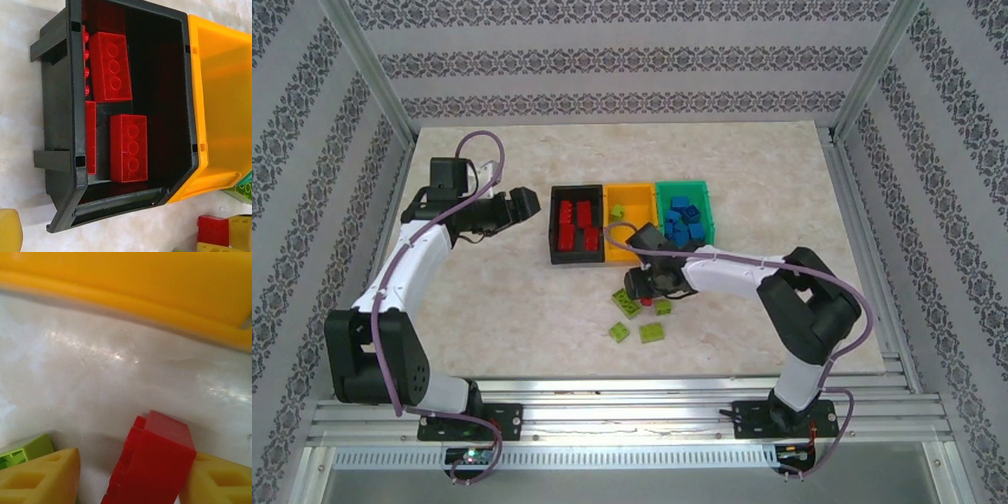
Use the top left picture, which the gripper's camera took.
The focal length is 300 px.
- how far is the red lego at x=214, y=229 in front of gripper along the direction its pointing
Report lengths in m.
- 0.19 m
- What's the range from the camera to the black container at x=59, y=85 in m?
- 0.22 m
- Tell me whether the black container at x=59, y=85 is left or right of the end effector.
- Left
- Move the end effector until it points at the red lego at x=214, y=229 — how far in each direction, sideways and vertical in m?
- Right by 0.10 m / down by 0.20 m
